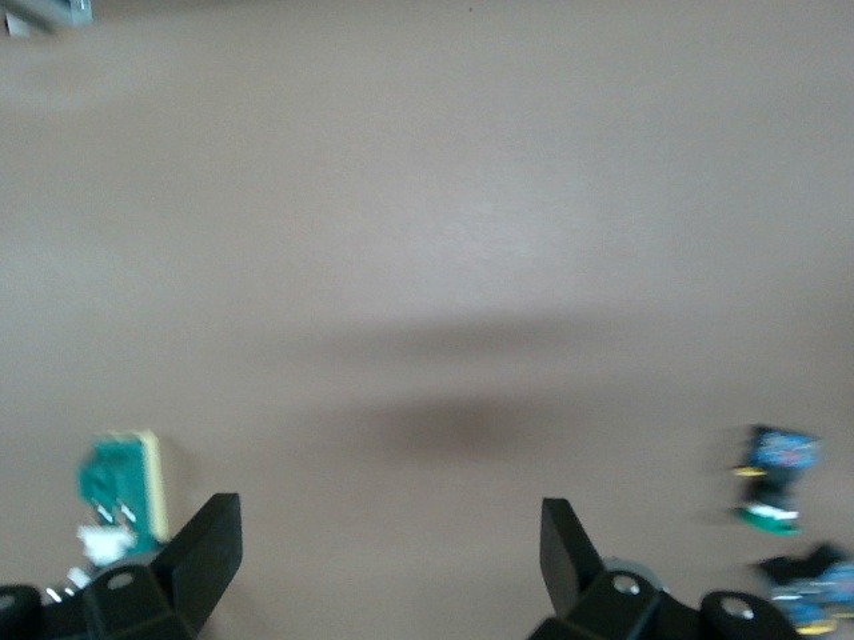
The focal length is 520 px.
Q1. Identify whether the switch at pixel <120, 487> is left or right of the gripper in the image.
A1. Left.

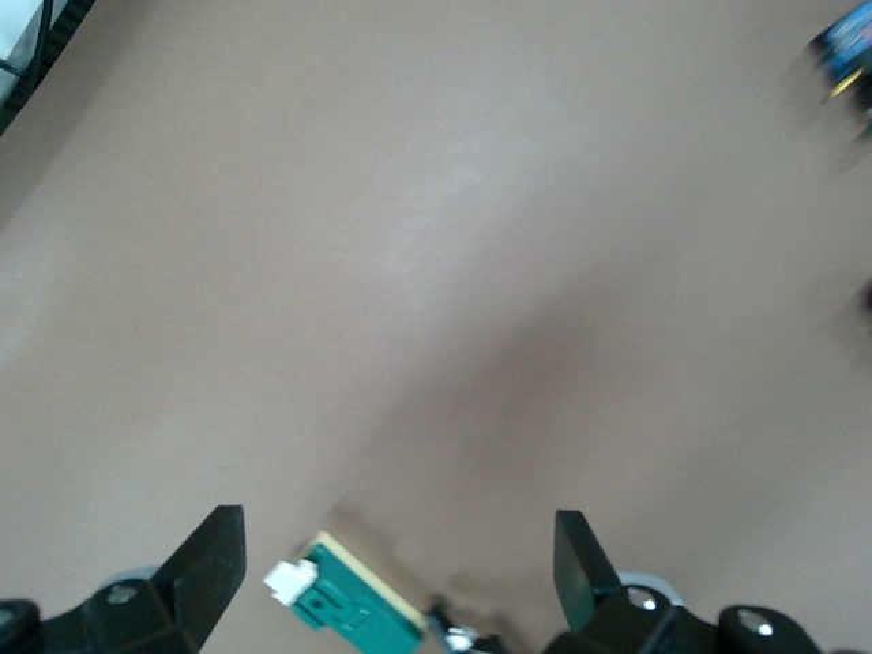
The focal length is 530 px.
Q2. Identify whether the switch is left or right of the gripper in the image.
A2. Left.

